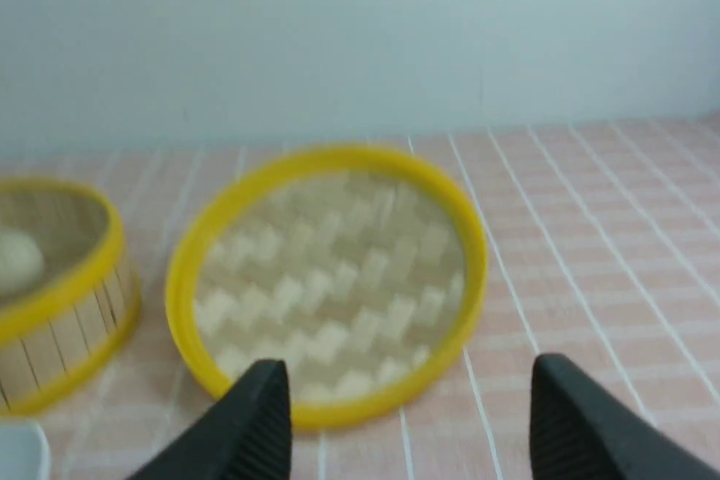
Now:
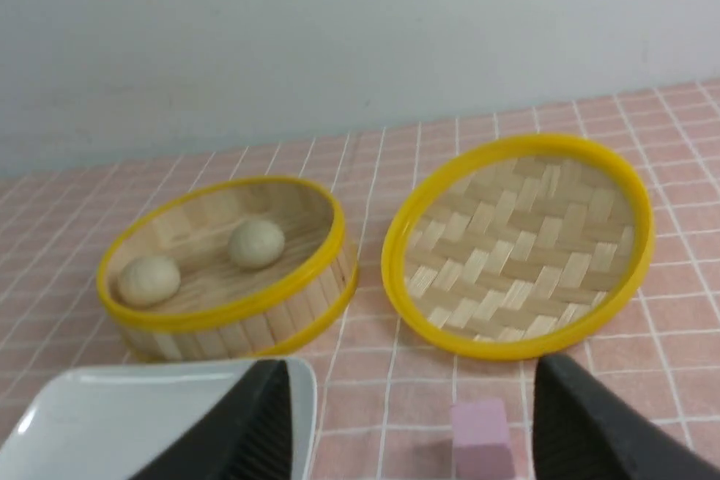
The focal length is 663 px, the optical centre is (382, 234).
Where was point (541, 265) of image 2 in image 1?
[360, 304]
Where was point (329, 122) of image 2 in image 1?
[137, 136]
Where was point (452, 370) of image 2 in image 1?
hidden
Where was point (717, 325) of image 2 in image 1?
hidden
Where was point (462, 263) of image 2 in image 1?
[269, 292]
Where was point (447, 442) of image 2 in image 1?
out of view
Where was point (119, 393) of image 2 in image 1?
out of view
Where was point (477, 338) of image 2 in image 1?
hidden
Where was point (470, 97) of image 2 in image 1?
[300, 122]
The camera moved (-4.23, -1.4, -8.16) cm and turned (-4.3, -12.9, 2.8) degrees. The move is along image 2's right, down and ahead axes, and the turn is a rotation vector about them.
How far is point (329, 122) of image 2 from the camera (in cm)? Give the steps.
Same point in image 1: (137, 136)
Lens distortion: small
Corrected for the turn = (137, 136) rotated by (4.3, 12.9, -2.8) degrees = (289, 99)
Shift in x = 289 - 329 = -40 px
Pixels from centre = 289 - 382 = -93 px
Depth = (focal length · move right - pixels from centre · move ahead) / shift = (663 · (-4.23) - (-93) · (-8.16)) / (-40) = (-2804.49 - 758.88) / (-40) = -3563.37 / (-40) = 89.1 cm
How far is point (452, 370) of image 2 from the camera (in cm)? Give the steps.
Same point in image 1: hidden, so can't triangulate
Depth ≈ 49.4 cm
